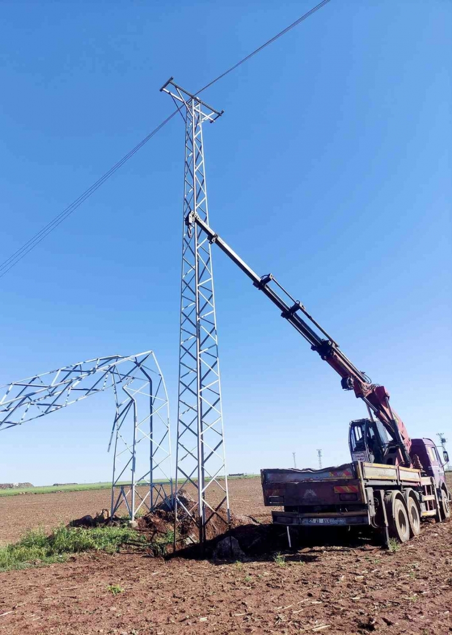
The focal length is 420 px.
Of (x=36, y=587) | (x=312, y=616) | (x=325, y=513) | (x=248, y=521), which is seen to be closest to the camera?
(x=312, y=616)

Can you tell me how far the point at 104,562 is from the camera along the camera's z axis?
11414mm

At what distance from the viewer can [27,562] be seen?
1166cm

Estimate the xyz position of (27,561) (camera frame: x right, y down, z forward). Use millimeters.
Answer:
(-5637, 6940, 11836)

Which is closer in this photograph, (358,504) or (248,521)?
(358,504)

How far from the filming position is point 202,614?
6.71m

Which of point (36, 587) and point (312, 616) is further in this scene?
point (36, 587)

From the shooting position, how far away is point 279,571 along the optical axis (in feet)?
30.1

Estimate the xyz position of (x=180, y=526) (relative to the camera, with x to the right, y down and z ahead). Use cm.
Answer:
(-151, 691, 1379)

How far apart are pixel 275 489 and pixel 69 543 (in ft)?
22.3

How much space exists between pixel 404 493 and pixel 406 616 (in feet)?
24.8

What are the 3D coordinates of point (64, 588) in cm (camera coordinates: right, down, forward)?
(-346, 582, 892)

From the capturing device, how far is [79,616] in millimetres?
6977

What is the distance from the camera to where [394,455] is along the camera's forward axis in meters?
15.9

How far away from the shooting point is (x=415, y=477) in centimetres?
1410

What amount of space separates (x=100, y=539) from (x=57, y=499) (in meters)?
50.5

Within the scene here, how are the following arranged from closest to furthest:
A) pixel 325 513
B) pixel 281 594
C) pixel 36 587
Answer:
pixel 281 594 < pixel 36 587 < pixel 325 513

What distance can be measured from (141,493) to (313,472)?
5164cm

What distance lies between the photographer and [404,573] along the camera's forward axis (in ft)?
27.5

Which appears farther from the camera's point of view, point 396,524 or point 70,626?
point 396,524

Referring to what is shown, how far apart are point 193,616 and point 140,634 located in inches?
37.2

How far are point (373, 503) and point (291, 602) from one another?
478 centimetres

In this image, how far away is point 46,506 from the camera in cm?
4331
